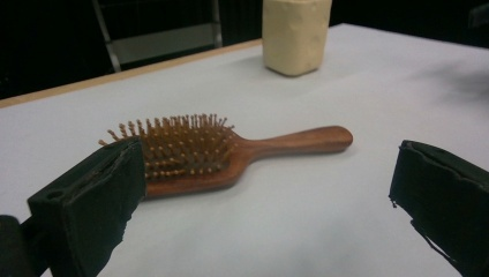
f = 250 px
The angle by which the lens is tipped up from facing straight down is 54°.
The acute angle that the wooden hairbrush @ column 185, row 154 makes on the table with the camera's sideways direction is 18°.
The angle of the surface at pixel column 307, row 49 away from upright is 2°.
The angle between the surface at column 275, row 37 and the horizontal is 88°.
